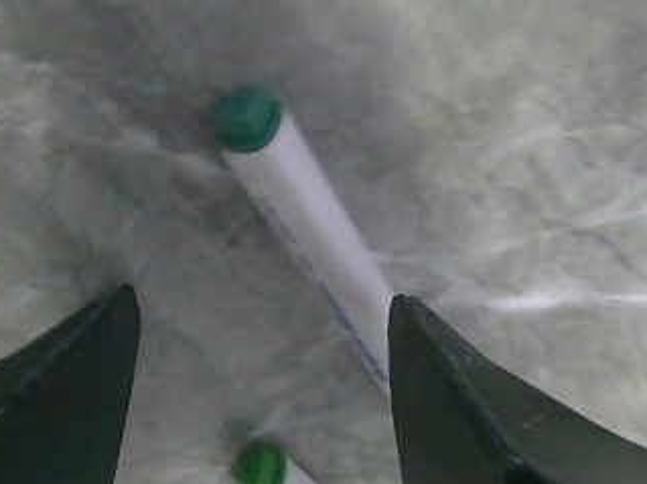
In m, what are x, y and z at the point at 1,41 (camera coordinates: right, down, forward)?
(-0.051, -0.032, 0.122)

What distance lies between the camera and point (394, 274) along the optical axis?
0.556ft

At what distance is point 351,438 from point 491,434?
10.9cm

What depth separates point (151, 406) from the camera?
0.166 meters

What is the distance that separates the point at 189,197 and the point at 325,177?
26 mm

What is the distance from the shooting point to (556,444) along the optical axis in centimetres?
8.2

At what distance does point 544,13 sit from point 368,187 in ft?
0.155

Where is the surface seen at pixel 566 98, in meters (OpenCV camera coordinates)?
(0.049, -0.029, 0.162)

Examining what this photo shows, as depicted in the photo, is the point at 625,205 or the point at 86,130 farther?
the point at 625,205

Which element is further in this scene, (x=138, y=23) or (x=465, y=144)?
(x=465, y=144)

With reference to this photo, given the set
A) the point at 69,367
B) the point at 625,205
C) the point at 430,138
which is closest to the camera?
the point at 69,367

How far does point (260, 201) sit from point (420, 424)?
2.07 inches

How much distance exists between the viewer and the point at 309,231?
0.495 ft

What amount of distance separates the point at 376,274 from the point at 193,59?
60 mm

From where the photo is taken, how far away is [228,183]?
0.147 m

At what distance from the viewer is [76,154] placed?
135 mm

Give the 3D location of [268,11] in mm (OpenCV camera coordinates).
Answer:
(-9, -39, 134)

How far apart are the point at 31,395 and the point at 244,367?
7.9 centimetres

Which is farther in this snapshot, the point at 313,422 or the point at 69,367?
the point at 313,422

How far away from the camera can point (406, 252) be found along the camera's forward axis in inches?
6.61

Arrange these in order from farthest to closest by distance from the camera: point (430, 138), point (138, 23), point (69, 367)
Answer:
point (430, 138), point (138, 23), point (69, 367)

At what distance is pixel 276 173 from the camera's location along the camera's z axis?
0.139 metres

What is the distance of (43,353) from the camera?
4.22 inches
